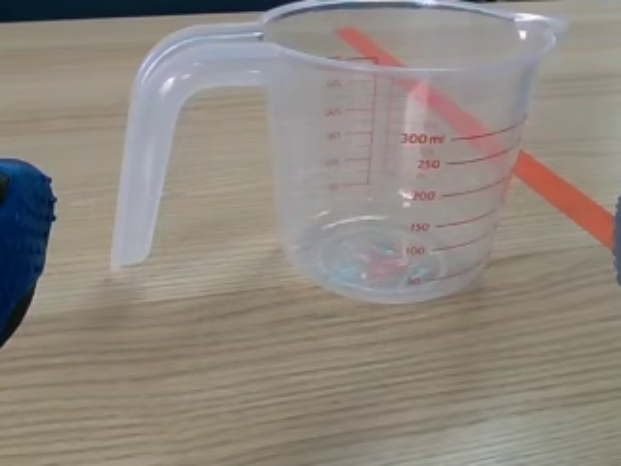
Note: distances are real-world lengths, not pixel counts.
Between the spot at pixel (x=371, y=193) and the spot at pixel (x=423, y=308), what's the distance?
About 5.1 cm

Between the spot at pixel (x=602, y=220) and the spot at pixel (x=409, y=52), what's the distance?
About 11.3 cm

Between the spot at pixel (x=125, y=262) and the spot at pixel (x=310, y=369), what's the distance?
About 8.4 cm

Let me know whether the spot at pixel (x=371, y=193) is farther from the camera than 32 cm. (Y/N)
N

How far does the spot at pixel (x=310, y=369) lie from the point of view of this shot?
About 22.3 cm

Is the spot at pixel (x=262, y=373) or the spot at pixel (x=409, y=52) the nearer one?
The spot at pixel (x=262, y=373)

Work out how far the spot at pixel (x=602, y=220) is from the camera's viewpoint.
About 31.6 cm

